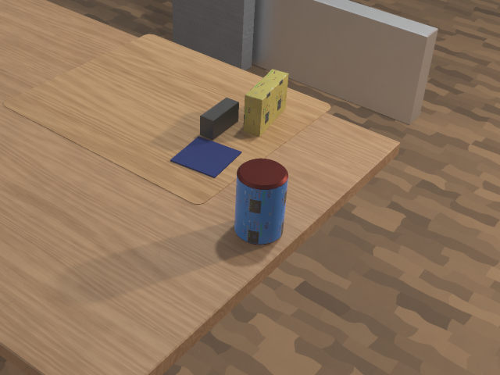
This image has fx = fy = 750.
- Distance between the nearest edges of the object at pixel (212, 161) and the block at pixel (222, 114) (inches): 0.2
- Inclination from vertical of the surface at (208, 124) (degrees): 0
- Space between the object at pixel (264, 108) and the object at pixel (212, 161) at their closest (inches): 2.4
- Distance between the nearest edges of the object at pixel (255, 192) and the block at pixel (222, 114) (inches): 8.4
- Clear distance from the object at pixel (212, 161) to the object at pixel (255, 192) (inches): 4.3
